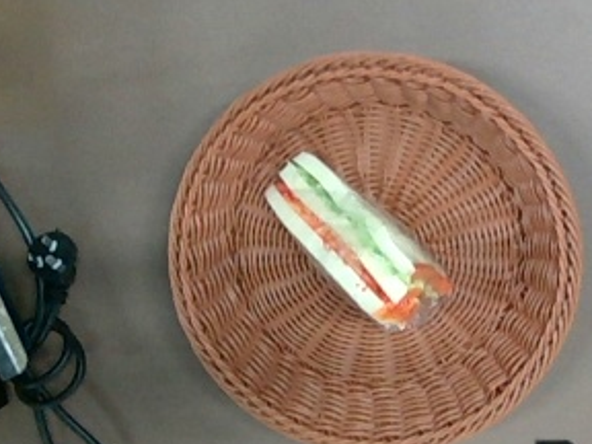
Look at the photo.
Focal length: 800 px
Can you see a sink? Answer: nope
Tell me the distance from the viewpoint to pixel (331, 364). Report lengths in metres. Answer: 0.632 m
Tell me the distance from the viewpoint to pixel (243, 334). Report lengths in metres. Answer: 0.628 m
